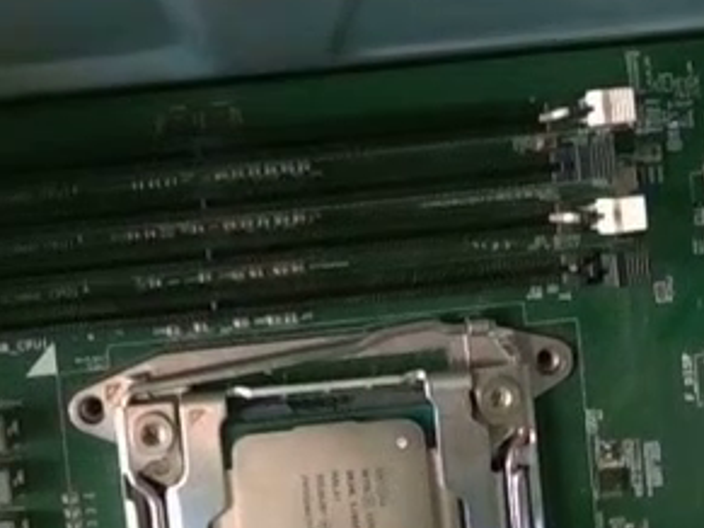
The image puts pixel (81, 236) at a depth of 7.5 inches.
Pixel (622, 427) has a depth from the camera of 8.0 inches.
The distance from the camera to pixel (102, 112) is 7.5 inches.
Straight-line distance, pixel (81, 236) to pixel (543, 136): 3.8 inches.
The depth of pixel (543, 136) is 7.7 inches.
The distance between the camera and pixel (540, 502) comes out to 7.9 inches.
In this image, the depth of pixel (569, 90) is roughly 7.8 inches.
